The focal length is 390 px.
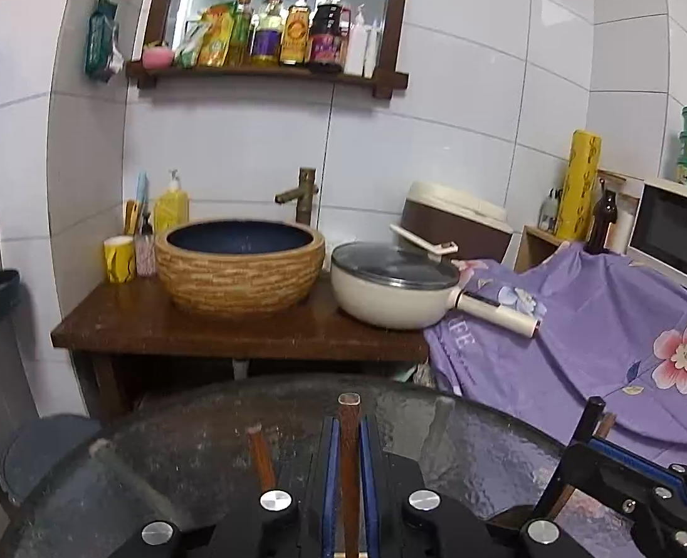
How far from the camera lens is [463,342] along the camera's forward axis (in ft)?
2.524

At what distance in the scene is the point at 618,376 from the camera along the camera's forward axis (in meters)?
0.649

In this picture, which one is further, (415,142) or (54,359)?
(415,142)

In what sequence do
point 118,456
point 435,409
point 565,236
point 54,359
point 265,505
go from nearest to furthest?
point 265,505 < point 118,456 < point 435,409 < point 54,359 < point 565,236

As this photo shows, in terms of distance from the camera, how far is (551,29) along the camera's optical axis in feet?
3.201

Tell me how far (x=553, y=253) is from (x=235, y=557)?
1256mm

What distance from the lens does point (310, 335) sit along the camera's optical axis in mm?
737

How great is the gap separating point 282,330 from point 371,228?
0.520 metres

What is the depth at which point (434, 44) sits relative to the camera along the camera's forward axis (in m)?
0.975

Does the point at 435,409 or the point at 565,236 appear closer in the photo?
the point at 435,409

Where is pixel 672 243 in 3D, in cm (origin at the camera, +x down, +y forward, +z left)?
(-12.1, 69.6, -81.5)

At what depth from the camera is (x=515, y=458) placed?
1.493ft

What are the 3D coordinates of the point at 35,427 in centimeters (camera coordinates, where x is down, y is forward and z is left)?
(32.8, 65.9, 75.8)

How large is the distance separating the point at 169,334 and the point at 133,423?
0.260 meters

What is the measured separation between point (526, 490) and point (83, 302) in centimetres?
95.0

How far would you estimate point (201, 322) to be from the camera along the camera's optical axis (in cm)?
73.6

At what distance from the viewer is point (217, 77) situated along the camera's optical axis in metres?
0.929

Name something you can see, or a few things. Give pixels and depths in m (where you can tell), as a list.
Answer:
- wooden counter [240,326]: 0.735 m
- tabletop [152,470]: 0.371 m
- purple floral cloth [635,357]: 0.654 m
- lidded pan [397,289]: 0.724 m
- woven basin [240,270]: 0.682 m
- brown chopstick [350,508]
